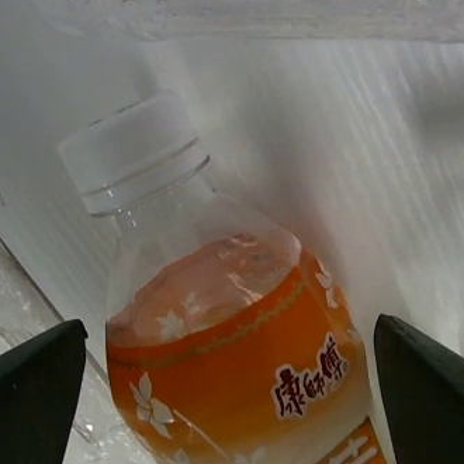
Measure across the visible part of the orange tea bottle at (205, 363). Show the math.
Real size ≈ 5.8 cm
Edges: (111, 388), (351, 326)
Size in pixels = √((351 - 111)² + (388 - 326)²) = 248 px
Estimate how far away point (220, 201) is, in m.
0.16
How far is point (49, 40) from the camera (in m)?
0.15
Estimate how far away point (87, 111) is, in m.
0.16
